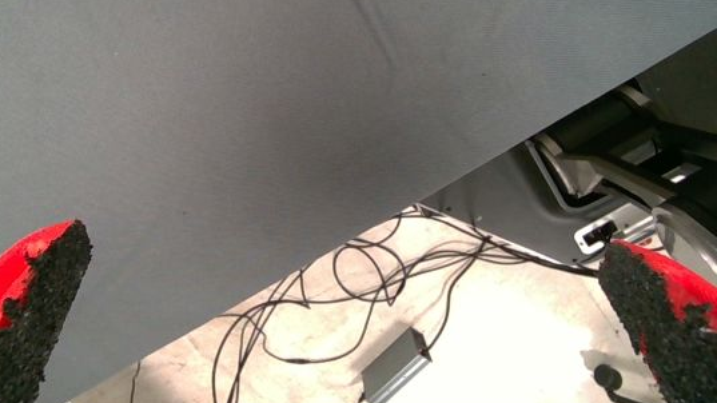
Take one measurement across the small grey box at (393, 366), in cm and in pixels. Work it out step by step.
Actual span ≈ 9.7 cm
Endpoints: (381, 353), (406, 381)
Span in pixels = √((406 - 381)² + (381 - 353)²) = 38 px
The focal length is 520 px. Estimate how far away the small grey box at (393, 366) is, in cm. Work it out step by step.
Distance from the camera = focal length · actual span / span in pixels = 520 · 9.7 / 38 = 132.7 cm
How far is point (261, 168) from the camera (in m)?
0.25
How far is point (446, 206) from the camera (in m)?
0.93
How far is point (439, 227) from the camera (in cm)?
130.3
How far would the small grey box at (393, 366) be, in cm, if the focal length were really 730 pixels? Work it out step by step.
Distance from the camera = focal length · actual span / span in pixels = 730 · 9.7 / 38 = 186.3 cm
